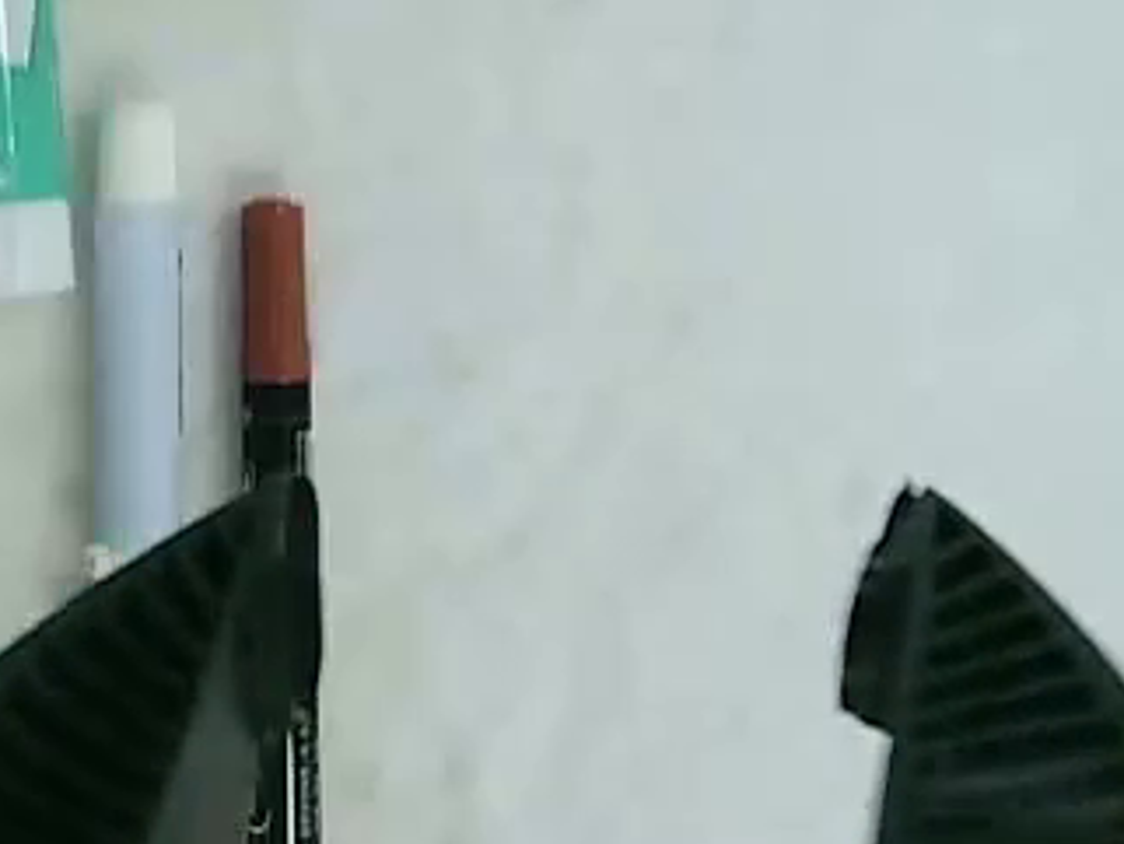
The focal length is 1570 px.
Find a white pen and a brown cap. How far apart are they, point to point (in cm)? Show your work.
White pen: at (138, 162), depth ≈ 24.9 cm
Brown cap: at (278, 348), depth ≈ 25.1 cm
Offset in the image plane ≈ 3.7 cm
Depth offset = 25.1 − 24.9 = 0.2 cm
Straight-line distance = √(offset in the image plane² + depth offset²) = √(3.7² + 0.2²) = 3.7 cm
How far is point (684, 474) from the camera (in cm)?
28.1
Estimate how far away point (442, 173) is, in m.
0.27
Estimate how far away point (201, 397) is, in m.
0.26
